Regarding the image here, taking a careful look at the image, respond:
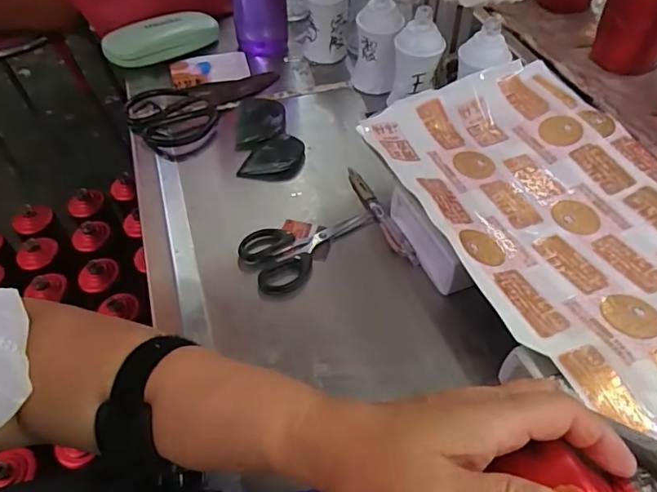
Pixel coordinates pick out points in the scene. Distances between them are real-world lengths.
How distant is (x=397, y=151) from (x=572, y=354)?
240mm

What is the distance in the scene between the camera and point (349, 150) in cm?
58.2

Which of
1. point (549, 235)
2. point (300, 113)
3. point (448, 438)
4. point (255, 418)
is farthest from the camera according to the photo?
point (300, 113)

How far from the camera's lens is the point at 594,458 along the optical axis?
23.3cm

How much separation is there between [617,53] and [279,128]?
41.0 centimetres

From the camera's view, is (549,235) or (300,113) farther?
(300,113)

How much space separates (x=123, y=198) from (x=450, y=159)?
0.835 meters

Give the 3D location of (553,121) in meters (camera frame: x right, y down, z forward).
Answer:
(0.224, -0.124, 0.508)

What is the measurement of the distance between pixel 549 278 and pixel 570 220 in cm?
7.6

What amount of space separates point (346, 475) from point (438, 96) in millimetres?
416

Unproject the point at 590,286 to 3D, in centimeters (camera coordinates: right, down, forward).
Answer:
(19.8, 3.1, 38.6)

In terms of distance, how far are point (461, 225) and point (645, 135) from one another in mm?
261

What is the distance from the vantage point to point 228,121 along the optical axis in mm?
603

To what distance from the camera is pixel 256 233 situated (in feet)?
1.589

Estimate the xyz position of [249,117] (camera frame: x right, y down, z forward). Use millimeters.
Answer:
(-93, -151, 602)

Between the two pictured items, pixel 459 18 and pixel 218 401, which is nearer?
pixel 218 401

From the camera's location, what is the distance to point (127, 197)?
1.111 metres

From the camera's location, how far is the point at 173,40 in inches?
26.23

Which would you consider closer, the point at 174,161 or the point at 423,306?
the point at 423,306

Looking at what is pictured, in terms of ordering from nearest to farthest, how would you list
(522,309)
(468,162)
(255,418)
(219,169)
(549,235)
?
(255,418) → (522,309) → (549,235) → (468,162) → (219,169)

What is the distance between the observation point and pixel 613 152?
475 millimetres

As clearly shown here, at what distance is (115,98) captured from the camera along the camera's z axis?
5.539 ft

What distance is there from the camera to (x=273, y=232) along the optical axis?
19.14 inches
